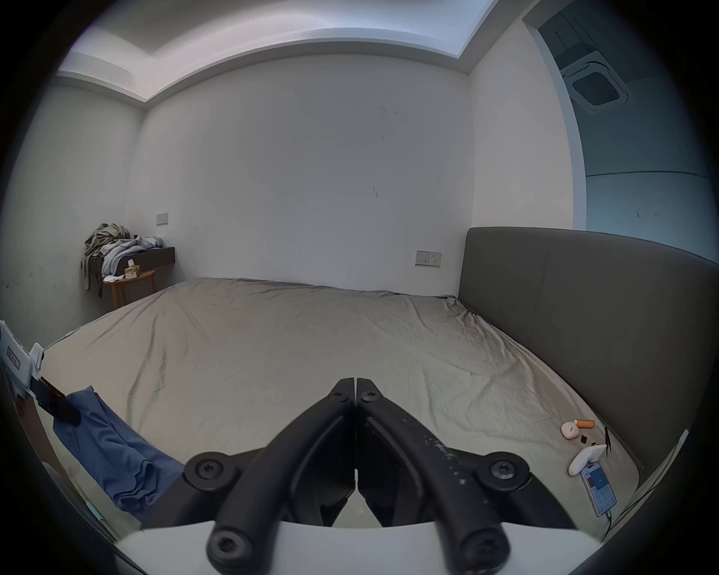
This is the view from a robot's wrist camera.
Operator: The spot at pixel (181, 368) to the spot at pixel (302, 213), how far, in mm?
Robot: 1120 mm.
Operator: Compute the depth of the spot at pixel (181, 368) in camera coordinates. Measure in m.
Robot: 0.439 m.
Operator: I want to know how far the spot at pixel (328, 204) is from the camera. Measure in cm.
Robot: 128.0 cm.
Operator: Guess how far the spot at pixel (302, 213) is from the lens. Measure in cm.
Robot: 129.4 cm.
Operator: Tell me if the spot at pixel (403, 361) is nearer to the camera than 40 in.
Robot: Yes.
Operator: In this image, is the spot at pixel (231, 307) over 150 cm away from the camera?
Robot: No.
